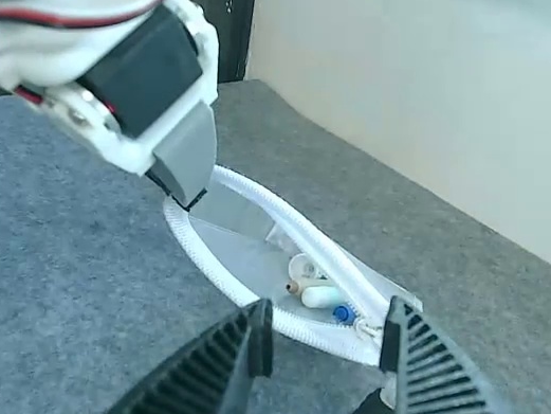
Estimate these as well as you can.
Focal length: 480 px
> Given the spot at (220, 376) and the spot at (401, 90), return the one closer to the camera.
the spot at (220, 376)
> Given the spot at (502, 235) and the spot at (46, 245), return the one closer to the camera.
the spot at (46, 245)
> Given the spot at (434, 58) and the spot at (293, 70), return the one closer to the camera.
the spot at (434, 58)
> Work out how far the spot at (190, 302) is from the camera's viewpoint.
around 34.0cm
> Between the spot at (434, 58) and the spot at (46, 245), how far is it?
around 40.3cm
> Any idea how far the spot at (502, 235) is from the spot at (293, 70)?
around 35.6cm
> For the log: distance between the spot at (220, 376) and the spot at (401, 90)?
around 49.6cm
